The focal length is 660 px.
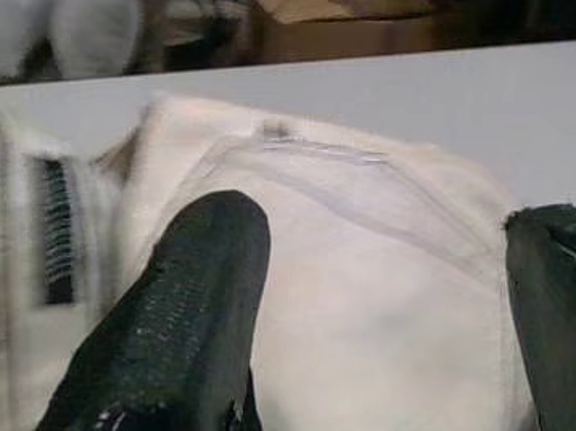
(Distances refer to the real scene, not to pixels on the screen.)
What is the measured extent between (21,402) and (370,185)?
5.61 inches

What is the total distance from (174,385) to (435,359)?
15.5 cm

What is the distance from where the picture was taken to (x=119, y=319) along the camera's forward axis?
0.070 meters

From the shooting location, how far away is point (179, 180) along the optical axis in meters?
0.243

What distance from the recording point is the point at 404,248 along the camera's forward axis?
0.778 ft

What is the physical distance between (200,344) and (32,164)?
0.553ft

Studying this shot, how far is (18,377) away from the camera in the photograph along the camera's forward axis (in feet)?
0.617

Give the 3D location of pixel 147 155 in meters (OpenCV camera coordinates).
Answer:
(-0.052, -0.023, 0.250)

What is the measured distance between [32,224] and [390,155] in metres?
0.144

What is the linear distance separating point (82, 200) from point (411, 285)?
0.365ft

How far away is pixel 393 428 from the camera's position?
7.07 inches

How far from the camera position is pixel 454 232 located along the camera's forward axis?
0.843 feet

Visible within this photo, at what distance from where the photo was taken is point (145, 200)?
0.745ft

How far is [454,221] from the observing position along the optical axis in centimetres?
26.2

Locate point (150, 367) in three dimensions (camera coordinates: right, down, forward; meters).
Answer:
(-0.013, 0.014, 0.064)

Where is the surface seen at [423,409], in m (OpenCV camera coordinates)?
(0.039, 0.055, 0.188)

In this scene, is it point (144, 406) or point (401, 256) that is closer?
point (144, 406)

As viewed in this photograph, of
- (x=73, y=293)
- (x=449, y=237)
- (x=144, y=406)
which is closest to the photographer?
(x=144, y=406)

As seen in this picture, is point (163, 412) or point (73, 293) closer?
point (163, 412)

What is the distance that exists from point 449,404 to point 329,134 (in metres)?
0.128

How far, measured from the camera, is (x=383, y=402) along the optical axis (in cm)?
18.4

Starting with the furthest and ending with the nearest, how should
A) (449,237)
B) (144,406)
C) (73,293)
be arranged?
(449,237) > (73,293) > (144,406)

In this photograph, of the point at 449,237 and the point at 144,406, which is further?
the point at 449,237
